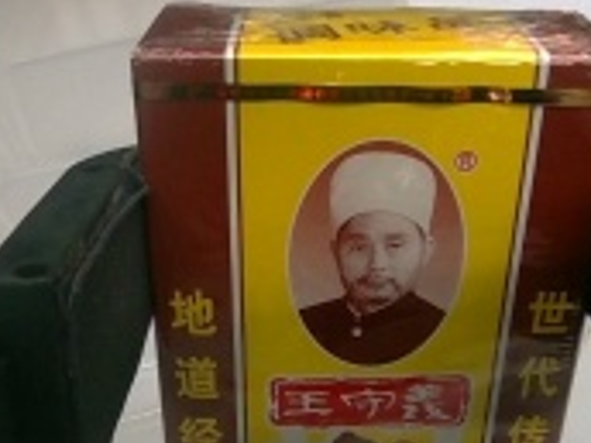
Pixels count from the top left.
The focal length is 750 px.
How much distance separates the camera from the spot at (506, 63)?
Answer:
About 0.082 metres
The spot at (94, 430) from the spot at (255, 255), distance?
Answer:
About 0.027 metres
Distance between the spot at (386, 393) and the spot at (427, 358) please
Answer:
About 0.007 metres
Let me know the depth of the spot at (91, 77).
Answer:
About 0.229 metres
